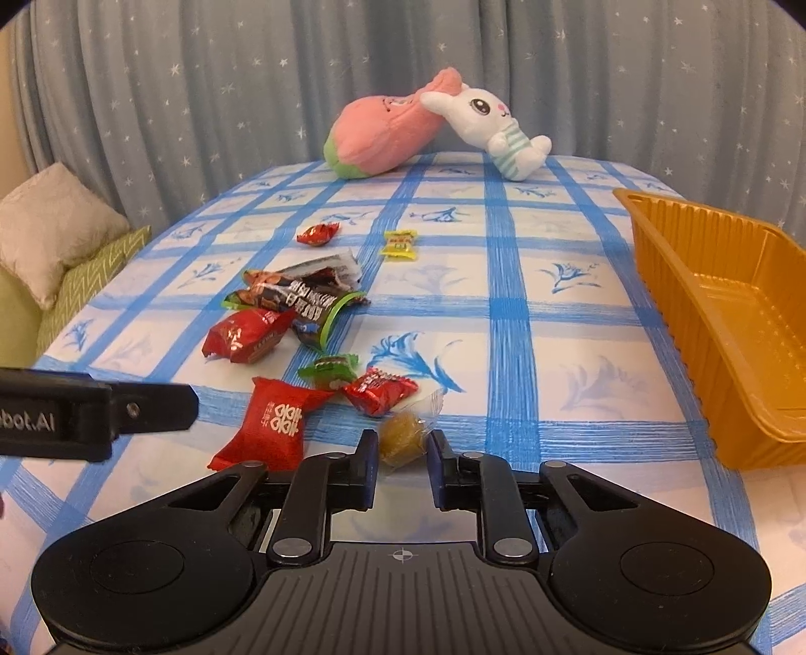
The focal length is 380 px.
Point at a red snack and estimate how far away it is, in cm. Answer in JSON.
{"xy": [376, 392], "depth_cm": 18.2}
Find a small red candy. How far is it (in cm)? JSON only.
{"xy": [317, 235], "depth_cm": 35.1}
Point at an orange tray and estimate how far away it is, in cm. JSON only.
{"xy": [712, 310], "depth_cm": 13.5}
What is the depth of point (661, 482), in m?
0.14
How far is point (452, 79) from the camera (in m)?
0.44
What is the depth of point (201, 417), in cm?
20.0
